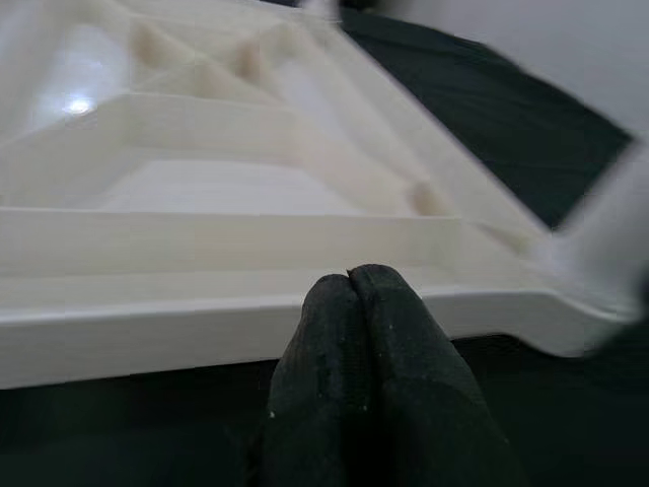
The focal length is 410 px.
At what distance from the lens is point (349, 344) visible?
6.7 cm

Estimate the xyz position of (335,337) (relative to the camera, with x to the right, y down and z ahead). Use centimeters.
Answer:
(0.1, 1.5, 6.8)

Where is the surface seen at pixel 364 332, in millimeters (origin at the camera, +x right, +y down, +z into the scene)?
(6, 15, 71)

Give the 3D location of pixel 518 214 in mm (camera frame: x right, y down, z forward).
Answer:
(94, -16, 204)

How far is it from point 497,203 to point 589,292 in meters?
0.059

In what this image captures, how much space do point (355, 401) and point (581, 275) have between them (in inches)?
6.39

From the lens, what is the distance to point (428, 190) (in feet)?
0.719

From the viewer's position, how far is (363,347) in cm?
6.8

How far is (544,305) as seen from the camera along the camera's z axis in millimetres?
182

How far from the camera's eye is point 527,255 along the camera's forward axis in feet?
0.645

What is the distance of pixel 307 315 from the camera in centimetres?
7.7

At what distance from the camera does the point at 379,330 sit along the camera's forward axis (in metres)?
0.069

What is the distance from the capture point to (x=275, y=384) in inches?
2.74

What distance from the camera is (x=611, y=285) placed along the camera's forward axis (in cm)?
18.2
